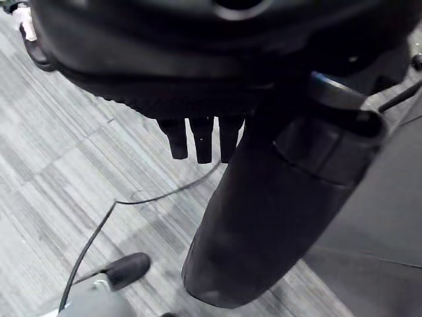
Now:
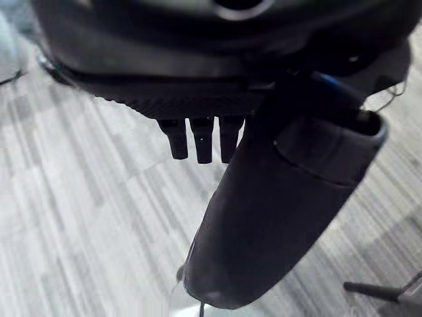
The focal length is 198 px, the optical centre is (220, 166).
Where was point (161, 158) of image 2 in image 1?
[58, 154]
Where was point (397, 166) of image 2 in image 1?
hidden
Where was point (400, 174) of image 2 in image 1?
hidden
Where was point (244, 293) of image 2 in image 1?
on the gripper
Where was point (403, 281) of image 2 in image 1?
hidden
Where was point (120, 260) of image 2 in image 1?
[33, 275]
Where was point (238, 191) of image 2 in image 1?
on the gripper
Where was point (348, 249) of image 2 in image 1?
hidden
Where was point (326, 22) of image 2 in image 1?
on the gripper
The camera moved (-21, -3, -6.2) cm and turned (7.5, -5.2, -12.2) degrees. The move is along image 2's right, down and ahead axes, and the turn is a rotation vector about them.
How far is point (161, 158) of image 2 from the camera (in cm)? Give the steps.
Match in image 1: (58, 154)
Lens distortion: small
With the camera's turn undone = (58, 154) rotated by (-7.5, 5.2, 12.2) degrees = (90, 150)
Shift in x = 90 - 161 = -71 px
Pixels from centre = 90 - 220 = -130 px
Depth = (focal length × move right - pixels from centre × move ahead) / shift = (198 × (-21) - (-130) × (-6.2)) / (-71) = (-4158 - 806) / (-71) = -4964 / (-71) = 69.9 cm
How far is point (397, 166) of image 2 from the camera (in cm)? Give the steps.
Match in image 1: hidden, so can't triangulate
Depth by eye ≈ 80.7 cm
